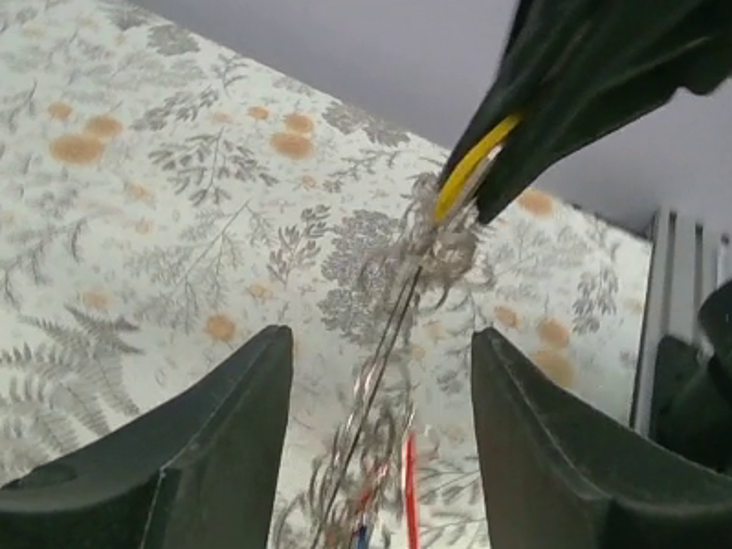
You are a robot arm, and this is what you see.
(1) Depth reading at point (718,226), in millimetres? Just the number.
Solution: 744
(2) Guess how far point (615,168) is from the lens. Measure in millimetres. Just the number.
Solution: 746
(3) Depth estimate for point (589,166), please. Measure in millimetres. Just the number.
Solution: 756
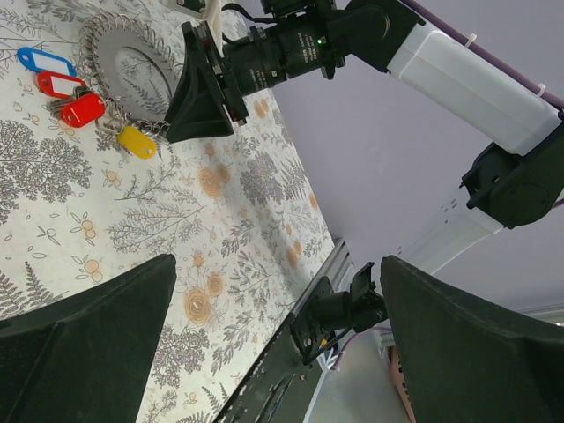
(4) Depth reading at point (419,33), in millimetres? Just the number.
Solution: 322
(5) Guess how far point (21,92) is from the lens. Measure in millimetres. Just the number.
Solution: 283
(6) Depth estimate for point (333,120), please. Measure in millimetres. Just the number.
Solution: 829
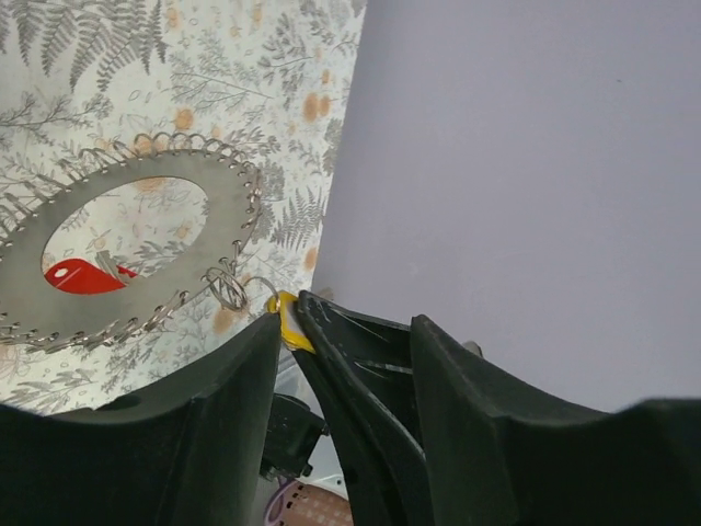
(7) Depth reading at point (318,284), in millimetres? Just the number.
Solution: 821
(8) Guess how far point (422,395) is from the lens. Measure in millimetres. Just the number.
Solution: 134
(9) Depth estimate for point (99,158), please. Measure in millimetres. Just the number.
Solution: 320
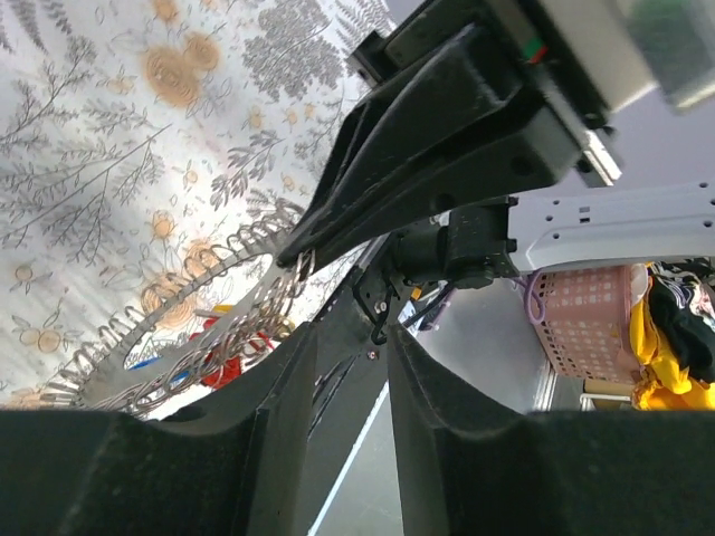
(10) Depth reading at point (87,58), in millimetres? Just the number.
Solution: 287
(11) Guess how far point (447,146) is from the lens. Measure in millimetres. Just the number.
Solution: 146
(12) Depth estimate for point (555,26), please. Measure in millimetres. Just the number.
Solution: 115
